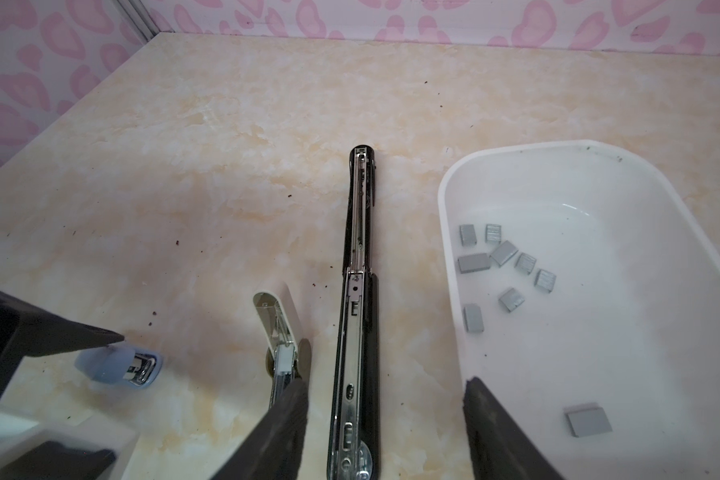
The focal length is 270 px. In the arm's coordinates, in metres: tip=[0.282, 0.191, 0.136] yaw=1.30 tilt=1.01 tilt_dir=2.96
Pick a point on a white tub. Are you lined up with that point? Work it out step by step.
White tub: pixel (646, 338)
Where the gripper would land if it went straight down: (403, 403)
Error right in the picture ≈ 0.184 m
Error up in the picture ≈ 0.037 m
Picture right, in the arm's axes = (cos(yaw), sin(yaw)) = (cos(1.30), sin(1.30)) = (0.267, 0.964)
Picture up, in the arm's axes = (-sin(yaw), cos(yaw)) = (-0.964, 0.267)
Move = error right × picture right + error up × picture up = 0.184 × (0.267, 0.964) + 0.037 × (-0.964, 0.267) = (0.013, 0.187) m
Target = tip + move = (0.282, 0.191) + (0.013, 0.187) = (0.295, 0.378) m
Length of the move = √(0.013² + 0.187²) = 0.187 m
Lined up (within 0.02 m)? 0.187 ≥ 0.02, so no
